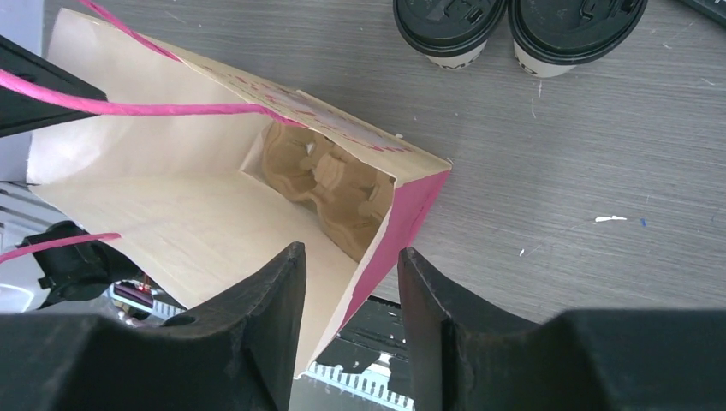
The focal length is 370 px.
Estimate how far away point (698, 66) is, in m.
0.337
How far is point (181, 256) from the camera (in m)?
0.252
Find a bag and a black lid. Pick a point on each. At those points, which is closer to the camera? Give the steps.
Bag: at (215, 187), depth ≈ 34.6 cm
Black lid: at (444, 26), depth ≈ 28.7 cm
Compare the depths: 28.7 < 34.6
Answer: black lid
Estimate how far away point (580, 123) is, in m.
0.370
